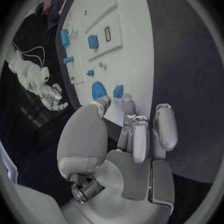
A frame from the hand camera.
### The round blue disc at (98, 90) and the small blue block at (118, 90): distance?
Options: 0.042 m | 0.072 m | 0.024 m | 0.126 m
0.072 m

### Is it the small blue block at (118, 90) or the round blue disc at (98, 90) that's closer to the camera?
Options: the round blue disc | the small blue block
the small blue block

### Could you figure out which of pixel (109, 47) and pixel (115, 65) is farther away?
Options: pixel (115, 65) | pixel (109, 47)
pixel (115, 65)

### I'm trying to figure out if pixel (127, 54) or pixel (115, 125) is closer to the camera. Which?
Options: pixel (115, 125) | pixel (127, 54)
pixel (127, 54)

